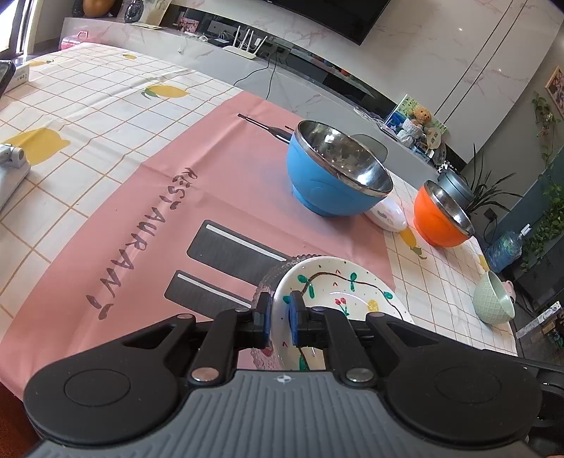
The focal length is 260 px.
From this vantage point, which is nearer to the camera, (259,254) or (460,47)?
(259,254)

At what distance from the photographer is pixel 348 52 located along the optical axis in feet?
4.237

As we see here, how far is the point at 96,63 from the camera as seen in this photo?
319mm

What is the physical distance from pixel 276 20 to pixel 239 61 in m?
0.400

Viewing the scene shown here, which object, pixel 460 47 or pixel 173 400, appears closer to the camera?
pixel 173 400

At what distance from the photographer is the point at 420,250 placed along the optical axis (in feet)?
1.179

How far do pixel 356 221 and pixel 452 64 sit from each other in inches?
66.85

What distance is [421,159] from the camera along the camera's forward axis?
4.820 feet

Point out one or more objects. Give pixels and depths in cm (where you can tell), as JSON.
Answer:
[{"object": "green bowl", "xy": [492, 303], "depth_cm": 29.0}, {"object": "blue steel-lined bowl", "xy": [317, 187], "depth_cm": 24.4}, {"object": "clear glass plate", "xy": [271, 278]}, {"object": "small white dish", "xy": [386, 217], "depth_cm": 36.4}, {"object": "orange steel-lined bowl", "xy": [434, 226], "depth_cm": 35.7}]

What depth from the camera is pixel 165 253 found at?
172mm

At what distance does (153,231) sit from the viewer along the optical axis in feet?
0.586

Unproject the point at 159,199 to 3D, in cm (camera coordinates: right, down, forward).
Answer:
(-10.2, -2.9, 20.0)

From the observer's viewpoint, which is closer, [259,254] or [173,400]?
[173,400]

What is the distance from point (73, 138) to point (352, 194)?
0.288 m

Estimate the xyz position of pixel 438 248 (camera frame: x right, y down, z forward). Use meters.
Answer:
(0.273, 0.024, 0.404)

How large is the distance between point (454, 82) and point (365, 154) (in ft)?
5.414

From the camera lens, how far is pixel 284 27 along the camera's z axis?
1.245 m

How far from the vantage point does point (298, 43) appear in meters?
1.308
